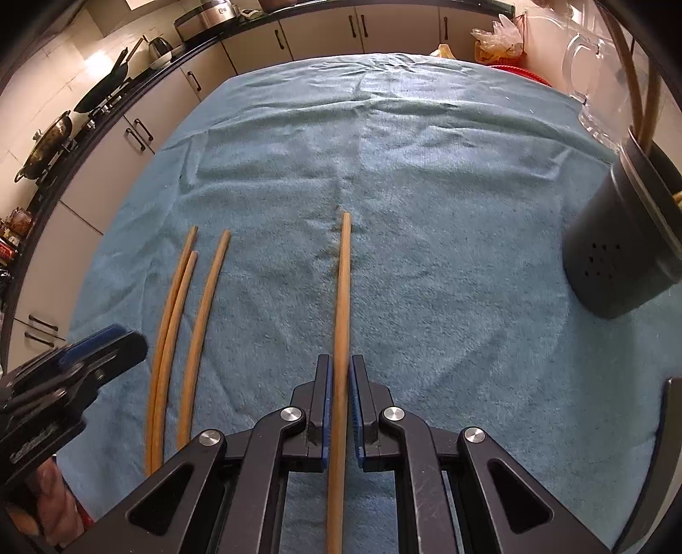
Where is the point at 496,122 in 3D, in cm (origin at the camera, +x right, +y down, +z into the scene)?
(15.5, -16.5, 17.5)

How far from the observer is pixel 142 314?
0.550ft

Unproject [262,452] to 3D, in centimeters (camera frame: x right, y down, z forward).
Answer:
(-2.0, 4.4, 6.1)

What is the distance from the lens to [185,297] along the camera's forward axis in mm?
162

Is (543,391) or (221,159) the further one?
(221,159)

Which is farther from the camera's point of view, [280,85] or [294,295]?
[280,85]

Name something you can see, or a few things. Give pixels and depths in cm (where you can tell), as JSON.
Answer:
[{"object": "single chopstick", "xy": [343, 298], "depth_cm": 13.8}, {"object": "dark holder", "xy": [622, 243]}]

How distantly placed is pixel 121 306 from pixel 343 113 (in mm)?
274

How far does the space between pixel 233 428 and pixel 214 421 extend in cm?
1.4

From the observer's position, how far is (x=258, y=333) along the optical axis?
0.144m

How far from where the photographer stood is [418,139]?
180mm

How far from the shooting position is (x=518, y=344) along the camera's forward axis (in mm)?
114

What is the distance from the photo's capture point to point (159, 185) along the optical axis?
231mm

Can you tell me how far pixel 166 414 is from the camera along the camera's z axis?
0.133 m

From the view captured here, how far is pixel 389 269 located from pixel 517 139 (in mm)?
188

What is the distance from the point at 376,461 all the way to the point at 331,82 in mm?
360

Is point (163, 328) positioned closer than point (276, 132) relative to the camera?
Yes

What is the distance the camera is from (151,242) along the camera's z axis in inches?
7.69
